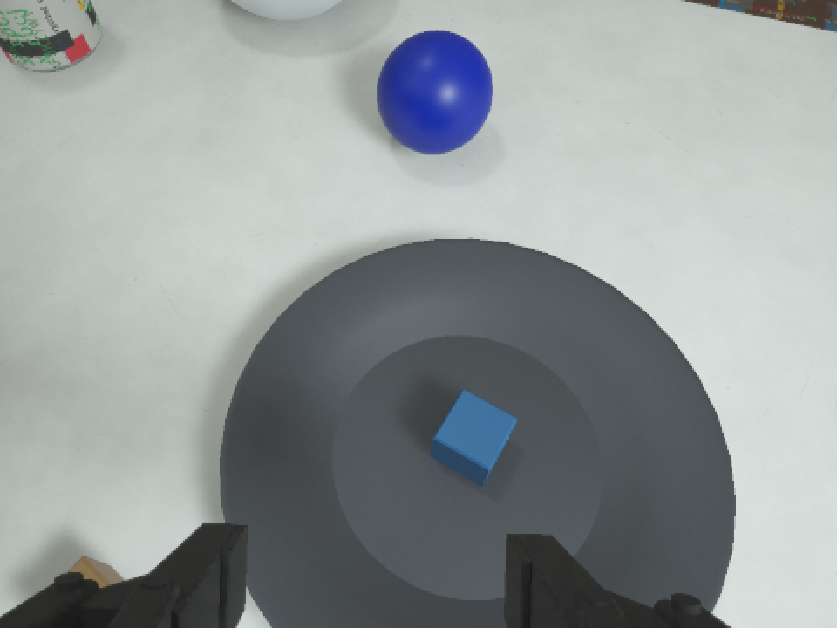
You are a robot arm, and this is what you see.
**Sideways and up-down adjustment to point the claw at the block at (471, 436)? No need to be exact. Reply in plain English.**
37 millimeters to the right and 12 millimeters up.

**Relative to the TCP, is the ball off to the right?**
yep

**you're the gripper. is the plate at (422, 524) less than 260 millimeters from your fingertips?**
yep

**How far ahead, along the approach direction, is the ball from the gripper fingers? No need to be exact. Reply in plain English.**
About 163 millimeters, forward only.

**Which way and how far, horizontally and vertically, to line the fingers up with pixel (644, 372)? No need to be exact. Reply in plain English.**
Shift it 115 millimeters to the right and 35 millimeters up.

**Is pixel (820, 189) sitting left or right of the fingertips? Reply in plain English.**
Confirmed: right.

